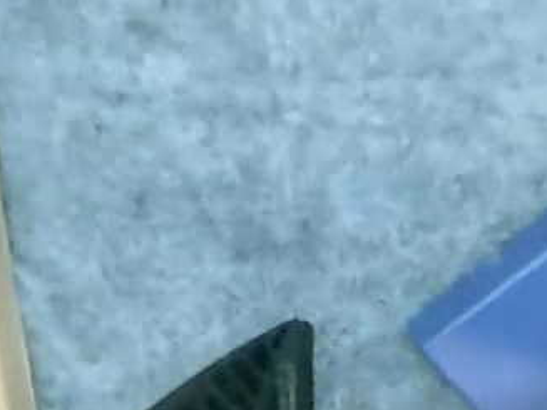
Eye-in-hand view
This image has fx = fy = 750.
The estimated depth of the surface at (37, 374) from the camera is 138 millimeters.
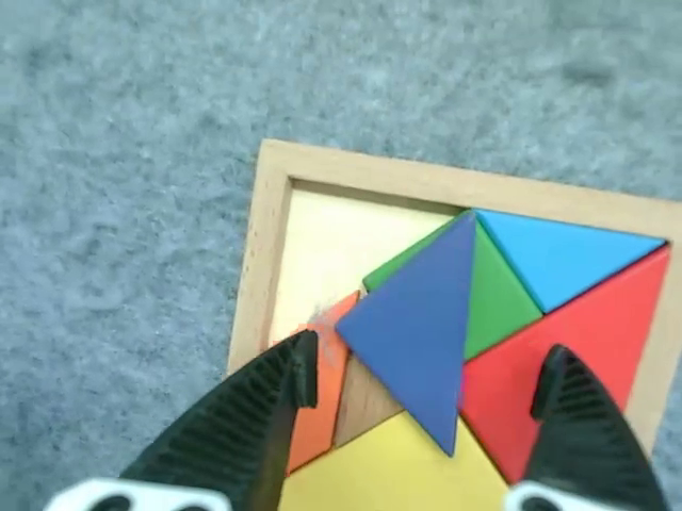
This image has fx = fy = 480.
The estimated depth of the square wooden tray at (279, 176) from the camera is 134 millimeters.
